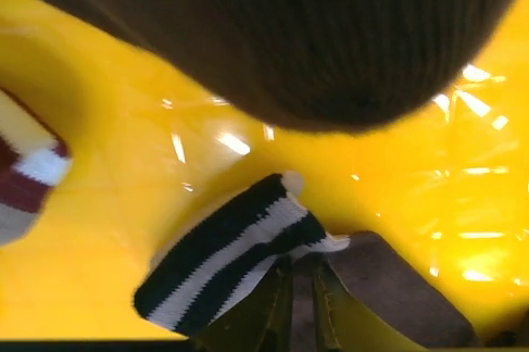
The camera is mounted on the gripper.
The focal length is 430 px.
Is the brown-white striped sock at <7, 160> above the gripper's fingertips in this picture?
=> yes
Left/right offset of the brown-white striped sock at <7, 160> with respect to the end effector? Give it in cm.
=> left 7 cm
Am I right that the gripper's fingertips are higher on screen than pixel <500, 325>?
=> yes
